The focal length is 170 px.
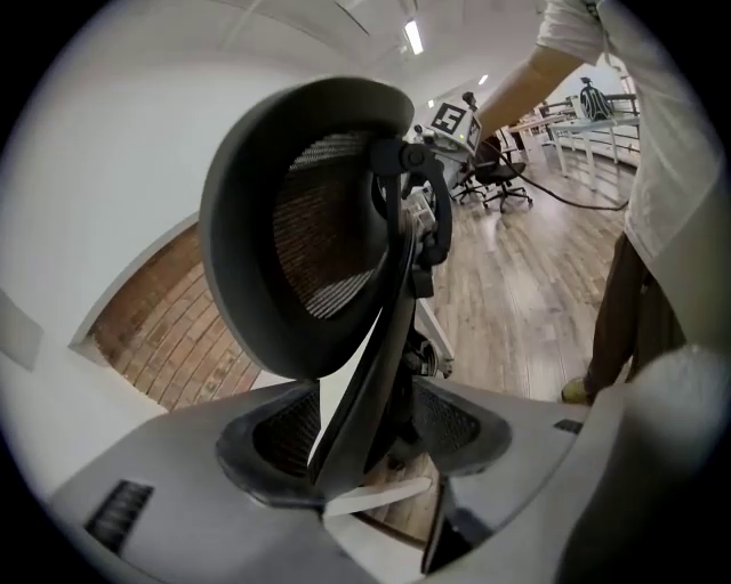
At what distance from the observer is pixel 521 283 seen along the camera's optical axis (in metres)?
1.069

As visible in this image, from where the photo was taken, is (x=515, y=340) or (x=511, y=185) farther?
(x=511, y=185)

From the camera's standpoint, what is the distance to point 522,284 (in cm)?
105.6

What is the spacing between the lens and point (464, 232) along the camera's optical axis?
2073 millimetres

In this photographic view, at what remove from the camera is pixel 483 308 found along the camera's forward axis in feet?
3.783

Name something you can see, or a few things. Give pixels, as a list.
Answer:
- backrest [310,229]

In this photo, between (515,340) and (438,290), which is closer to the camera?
(515,340)

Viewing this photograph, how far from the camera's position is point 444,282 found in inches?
64.12

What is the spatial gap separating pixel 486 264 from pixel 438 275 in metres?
0.502

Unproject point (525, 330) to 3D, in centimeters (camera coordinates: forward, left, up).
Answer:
(84.1, -99.8, -24.0)

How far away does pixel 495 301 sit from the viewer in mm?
1130

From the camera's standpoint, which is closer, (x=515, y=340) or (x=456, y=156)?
(x=456, y=156)

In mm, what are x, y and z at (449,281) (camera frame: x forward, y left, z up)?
(1598, -810, 110)

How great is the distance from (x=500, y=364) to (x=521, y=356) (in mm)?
132

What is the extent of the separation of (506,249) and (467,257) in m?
0.409

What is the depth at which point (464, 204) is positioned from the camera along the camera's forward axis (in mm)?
2690

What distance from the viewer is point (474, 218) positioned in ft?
7.078

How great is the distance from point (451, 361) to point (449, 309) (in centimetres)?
46.5
